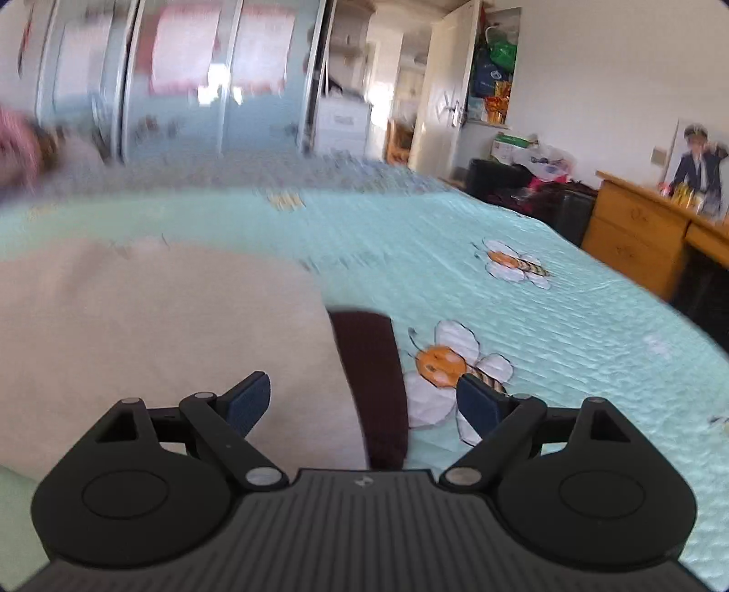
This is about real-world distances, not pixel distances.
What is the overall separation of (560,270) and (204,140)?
213.4 centimetres

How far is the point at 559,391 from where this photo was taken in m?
0.256

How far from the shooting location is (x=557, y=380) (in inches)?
10.59

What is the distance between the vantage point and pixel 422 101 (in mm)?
2791

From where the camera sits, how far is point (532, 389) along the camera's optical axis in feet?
0.842

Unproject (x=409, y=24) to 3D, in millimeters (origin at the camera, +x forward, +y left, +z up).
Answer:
(2364, -402, 2491)

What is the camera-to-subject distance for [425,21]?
7.647 ft

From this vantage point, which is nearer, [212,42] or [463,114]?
[212,42]

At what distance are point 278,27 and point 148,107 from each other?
0.972 meters

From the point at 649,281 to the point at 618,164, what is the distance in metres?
0.825

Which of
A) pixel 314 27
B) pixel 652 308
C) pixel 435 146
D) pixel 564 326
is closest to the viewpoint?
pixel 564 326

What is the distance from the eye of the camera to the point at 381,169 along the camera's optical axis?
49.34 inches

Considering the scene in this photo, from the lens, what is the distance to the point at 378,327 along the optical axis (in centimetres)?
26.5

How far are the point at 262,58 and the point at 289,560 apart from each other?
2.380 m

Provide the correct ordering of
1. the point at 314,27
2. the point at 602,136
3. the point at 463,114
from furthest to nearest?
the point at 463,114 → the point at 314,27 → the point at 602,136

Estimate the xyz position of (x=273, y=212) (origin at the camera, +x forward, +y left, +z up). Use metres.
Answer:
(0.602, 0.172, 0.156)

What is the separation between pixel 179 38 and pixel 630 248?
8.543ft

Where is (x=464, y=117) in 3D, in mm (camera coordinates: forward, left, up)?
(2274, -751, 1373)

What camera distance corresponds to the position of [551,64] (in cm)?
156.9

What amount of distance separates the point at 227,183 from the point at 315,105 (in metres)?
1.526

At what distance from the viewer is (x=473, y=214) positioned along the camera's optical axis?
769 millimetres

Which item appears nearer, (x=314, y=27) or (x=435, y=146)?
(x=314, y=27)

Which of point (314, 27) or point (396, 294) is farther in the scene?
point (314, 27)
